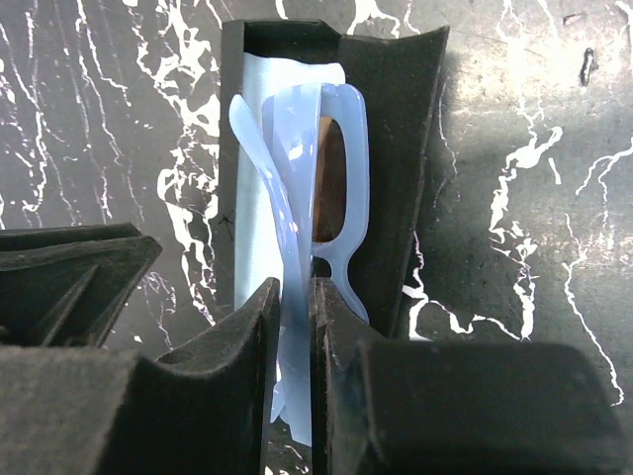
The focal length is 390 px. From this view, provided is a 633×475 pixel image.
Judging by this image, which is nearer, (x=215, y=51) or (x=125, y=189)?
(x=215, y=51)

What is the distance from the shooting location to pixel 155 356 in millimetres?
284

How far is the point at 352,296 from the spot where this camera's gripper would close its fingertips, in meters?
0.030

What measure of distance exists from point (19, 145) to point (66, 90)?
7.1cm

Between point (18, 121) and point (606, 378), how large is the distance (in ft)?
1.288

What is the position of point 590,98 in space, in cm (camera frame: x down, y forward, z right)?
(-5.5, 14.9, 10.6)

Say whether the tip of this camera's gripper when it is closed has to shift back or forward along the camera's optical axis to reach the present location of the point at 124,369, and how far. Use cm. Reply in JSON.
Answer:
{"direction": "back", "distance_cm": 11.7}

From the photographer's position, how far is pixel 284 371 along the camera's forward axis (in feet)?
0.514

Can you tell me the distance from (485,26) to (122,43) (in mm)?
200

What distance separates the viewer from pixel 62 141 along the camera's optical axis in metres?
0.267

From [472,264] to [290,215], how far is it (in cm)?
9.4

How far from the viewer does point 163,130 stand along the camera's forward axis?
0.231 meters

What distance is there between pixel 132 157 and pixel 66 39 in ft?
0.280

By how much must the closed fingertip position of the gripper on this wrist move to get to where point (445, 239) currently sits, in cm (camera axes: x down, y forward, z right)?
(-1.7, 3.4, 6.9)

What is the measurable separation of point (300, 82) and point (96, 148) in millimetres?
161

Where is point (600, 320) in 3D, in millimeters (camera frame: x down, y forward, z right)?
(34, 166, 122)

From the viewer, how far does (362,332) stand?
3.56 inches

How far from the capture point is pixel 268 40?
6.74 inches

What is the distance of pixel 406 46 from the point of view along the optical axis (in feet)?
0.512

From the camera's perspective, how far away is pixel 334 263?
16.0 centimetres

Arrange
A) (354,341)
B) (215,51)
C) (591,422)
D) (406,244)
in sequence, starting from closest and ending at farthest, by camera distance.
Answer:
(591,422)
(354,341)
(406,244)
(215,51)

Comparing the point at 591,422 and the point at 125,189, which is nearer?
the point at 591,422

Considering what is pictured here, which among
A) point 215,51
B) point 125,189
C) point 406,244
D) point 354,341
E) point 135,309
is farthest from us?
point 135,309

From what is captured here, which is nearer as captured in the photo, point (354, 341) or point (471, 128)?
point (354, 341)

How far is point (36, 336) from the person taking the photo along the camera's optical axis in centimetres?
16.9

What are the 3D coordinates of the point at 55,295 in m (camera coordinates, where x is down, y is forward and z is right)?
(0.025, 0.176, -0.120)

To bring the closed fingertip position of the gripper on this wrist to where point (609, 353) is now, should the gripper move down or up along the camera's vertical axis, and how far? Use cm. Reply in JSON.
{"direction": "down", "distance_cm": 3.2}
